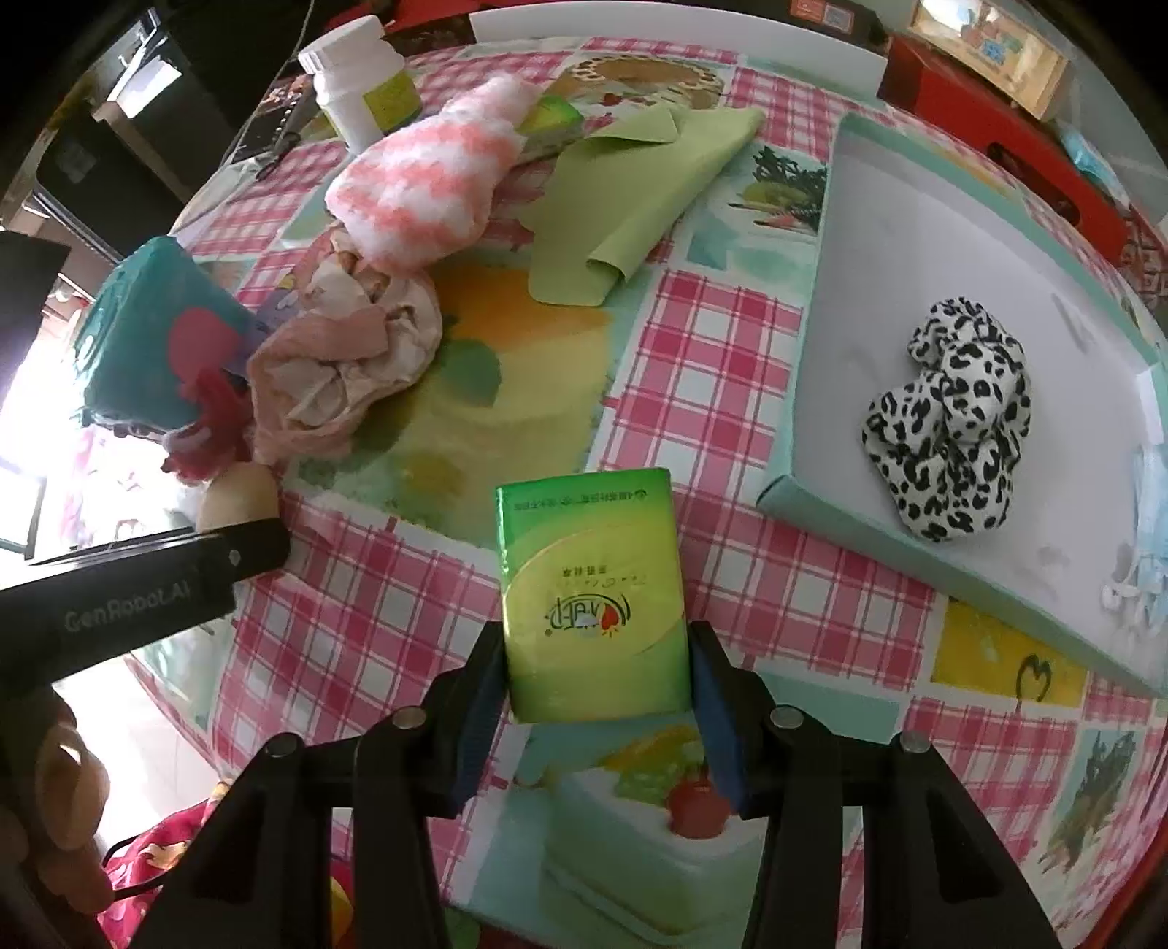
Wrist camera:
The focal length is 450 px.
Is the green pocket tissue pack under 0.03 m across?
no

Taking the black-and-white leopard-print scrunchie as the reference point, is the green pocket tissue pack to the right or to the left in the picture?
left

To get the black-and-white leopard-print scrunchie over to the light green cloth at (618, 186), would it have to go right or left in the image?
left

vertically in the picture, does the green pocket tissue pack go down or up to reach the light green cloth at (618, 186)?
up

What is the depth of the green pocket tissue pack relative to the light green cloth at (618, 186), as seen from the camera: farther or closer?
closer

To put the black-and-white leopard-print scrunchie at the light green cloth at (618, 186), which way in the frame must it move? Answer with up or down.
up

